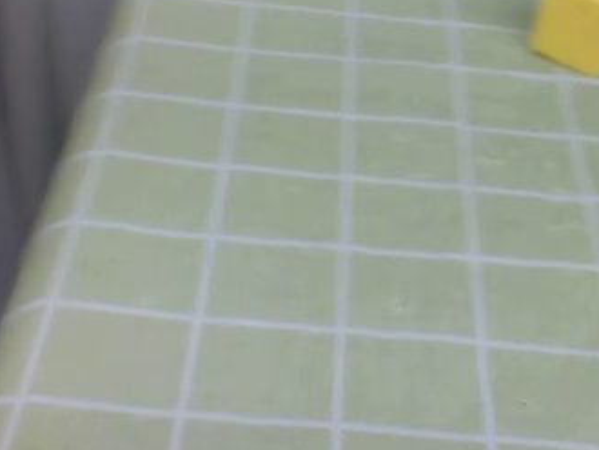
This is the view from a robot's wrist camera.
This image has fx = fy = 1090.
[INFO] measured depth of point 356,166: 45.2 cm
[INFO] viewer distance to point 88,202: 42.4 cm
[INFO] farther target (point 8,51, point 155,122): point 8,51
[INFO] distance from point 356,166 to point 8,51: 50.6 cm
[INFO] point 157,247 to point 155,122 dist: 7.7 cm
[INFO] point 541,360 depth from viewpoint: 37.8 cm
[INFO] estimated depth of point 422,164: 45.6 cm
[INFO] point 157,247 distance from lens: 40.8 cm
